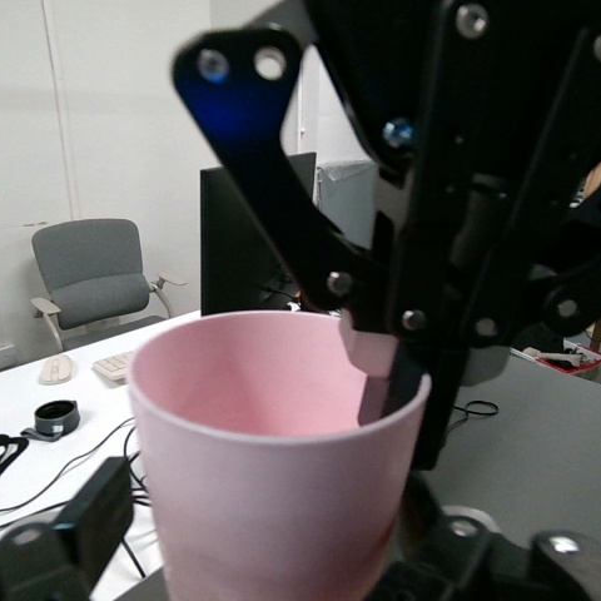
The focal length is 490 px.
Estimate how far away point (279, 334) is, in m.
0.149
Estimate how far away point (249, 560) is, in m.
0.096
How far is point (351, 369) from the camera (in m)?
0.141
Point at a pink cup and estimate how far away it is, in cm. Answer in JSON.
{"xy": [277, 493], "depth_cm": 9.0}
